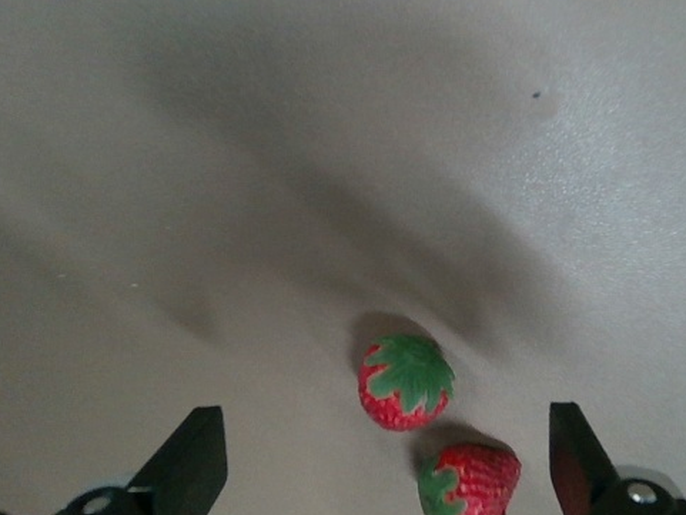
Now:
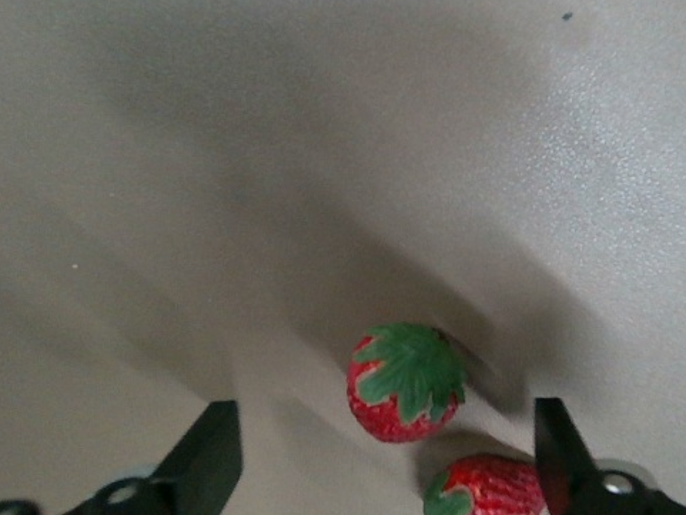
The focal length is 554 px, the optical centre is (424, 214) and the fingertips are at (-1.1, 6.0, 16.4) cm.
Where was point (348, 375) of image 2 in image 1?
[359, 375]
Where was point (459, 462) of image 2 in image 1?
[448, 449]
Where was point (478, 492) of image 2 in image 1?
[462, 471]
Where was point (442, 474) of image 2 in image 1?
[434, 457]
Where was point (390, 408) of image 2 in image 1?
[393, 402]
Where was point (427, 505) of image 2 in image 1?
[420, 482]
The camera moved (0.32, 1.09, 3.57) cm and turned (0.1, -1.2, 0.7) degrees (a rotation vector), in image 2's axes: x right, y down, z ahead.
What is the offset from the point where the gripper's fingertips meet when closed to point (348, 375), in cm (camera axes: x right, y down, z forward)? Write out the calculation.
Same point in image 1: (359, 375)
Lens distortion: small
Without the rotation = (359, 375) rotated by (-0.1, 1.2, -0.7) degrees = (373, 376)
Shift in x = 373 - 348 = 25 px
Pixels from centre = 373 - 424 = -51 px
Depth = (focal length * move right - pixels from centre * move ahead) / shift = (554 * 0.32 - (-51) * 3.57) / 25 = (177.28 - (-182.07)) / 25 = 359.35 / 25 = 14.4 cm
Right of the camera = (x - centre x) * depth / focal length = (348 - 424) * 14.4 / 554 = -2.0 cm
Down from the camera = (y - centre y) * depth / focal length = (375 - 214) * 14.4 / 554 = 4.2 cm
Offset = (right, down, depth) - fingertips = (-2.0, 4.2, 14.4) - (-1.1, 6.0, 16.4) = (-0.9, -1.8, -2.0) cm
Between the fingers? no
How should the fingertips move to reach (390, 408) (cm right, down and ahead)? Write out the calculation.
Same point in image 1: (393, 402)
Lens distortion: small
Without the rotation = (393, 402) rotated by (-0.1, 1.2, -0.7) degrees = (407, 403)
Shift in x = 407 - 390 = 17 px
Pixels from centre = 407 - 424 = -17 px
Depth = (focal length * move right - pixels from centre * move ahead) / shift = (554 * 0.32 - (-17) * 3.57) / 17 = (177.28 - (-60.69)) / 17 = 237.97 / 17 = 14.0 cm
Right of the camera = (x - centre x) * depth / focal length = (390 - 424) * 14.0 / 554 = -0.9 cm
Down from the camera = (y - centre y) * depth / focal length = (408 - 214) * 14.0 / 554 = 4.9 cm
Offset = (right, down, depth) - fingertips = (-0.9, 4.9, 14.0) - (-1.1, 6.0, 16.4) = (0.2, -1.1, -2.4) cm
Between the fingers? maybe
